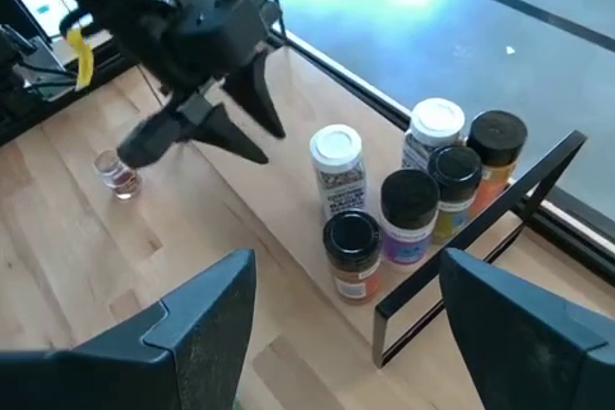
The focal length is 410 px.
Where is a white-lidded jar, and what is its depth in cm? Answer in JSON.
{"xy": [336, 146], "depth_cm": 29.6}
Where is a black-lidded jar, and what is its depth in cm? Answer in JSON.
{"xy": [410, 194], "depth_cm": 31.8}
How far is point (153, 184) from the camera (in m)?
0.556
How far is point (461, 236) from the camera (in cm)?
26.6
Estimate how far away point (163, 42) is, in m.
0.293
